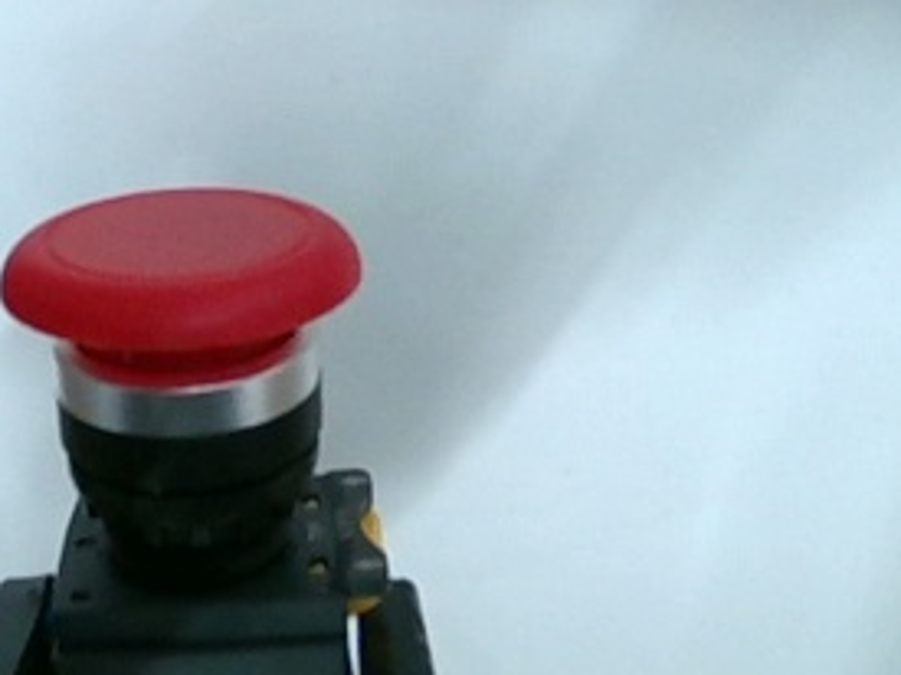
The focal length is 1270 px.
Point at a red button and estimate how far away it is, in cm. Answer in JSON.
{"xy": [175, 276], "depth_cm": 13.2}
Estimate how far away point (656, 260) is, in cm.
20.1
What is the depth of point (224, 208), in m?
0.151
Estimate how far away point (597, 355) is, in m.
0.207
